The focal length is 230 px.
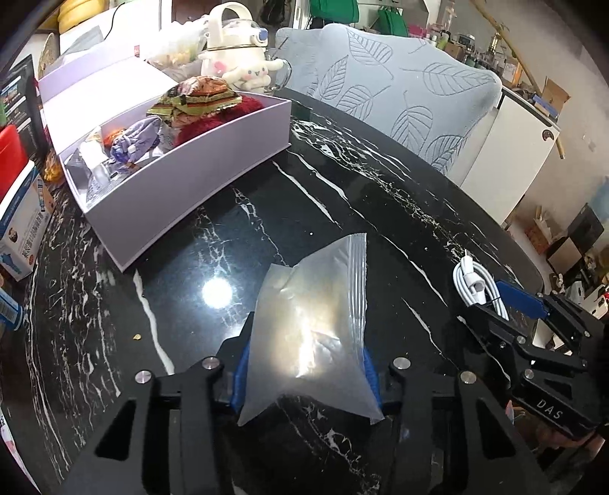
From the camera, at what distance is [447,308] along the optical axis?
0.145 metres

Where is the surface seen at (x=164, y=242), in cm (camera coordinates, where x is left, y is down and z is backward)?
(10.6, -1.2, -15.6)

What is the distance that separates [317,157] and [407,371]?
0.232m

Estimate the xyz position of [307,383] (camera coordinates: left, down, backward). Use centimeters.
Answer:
(-0.1, 4.7, -7.8)

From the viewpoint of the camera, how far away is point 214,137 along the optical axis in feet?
0.511

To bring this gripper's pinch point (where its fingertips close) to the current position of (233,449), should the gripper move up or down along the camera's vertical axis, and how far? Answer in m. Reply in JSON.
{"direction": "down", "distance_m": 0.063}

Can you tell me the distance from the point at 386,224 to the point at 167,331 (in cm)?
18.3

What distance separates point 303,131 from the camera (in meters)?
0.286

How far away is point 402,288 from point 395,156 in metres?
0.206

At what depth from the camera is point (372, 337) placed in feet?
0.427

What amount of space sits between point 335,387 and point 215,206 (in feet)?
0.537

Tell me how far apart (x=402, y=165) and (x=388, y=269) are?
174 mm

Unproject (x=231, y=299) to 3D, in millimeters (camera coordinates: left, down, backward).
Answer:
(44, 25, -137)

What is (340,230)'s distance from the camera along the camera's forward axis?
17.8 cm

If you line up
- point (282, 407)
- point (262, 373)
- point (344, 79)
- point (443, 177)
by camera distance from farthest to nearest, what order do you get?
point (344, 79) → point (443, 177) → point (282, 407) → point (262, 373)

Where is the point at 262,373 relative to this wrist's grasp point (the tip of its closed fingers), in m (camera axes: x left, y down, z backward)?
(0.014, 0.006, 0.056)

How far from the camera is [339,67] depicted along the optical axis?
410 millimetres

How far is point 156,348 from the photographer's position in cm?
11.1

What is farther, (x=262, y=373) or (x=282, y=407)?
(x=282, y=407)

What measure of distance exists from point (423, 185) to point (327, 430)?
10.23 inches

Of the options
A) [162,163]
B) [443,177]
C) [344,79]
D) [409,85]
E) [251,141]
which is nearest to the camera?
[162,163]

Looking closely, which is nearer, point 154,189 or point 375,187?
point 154,189

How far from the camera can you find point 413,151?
36.8 cm

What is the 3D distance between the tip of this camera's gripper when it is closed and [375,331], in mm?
45

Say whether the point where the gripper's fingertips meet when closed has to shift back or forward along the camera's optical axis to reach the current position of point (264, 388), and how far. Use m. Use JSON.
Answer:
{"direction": "back", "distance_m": 0.057}

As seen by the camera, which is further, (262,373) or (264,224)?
(264,224)

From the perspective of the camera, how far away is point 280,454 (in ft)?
0.285
